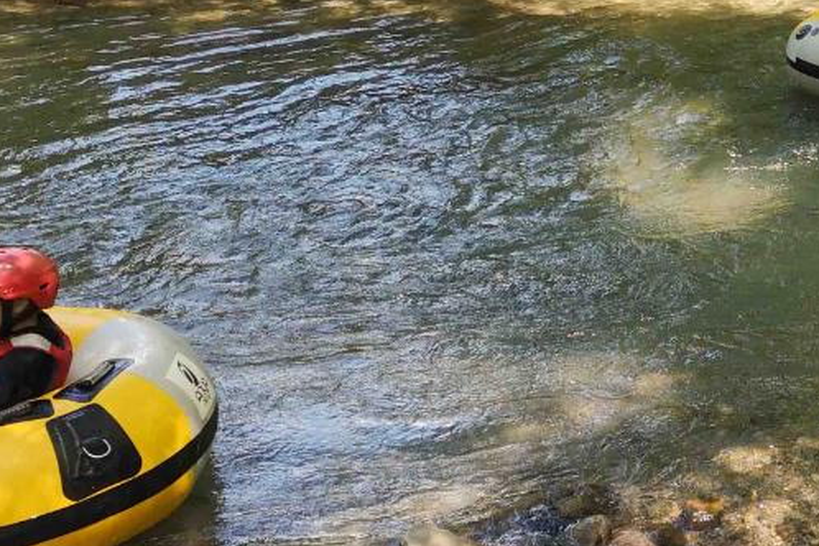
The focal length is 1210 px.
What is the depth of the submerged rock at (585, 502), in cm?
427.7
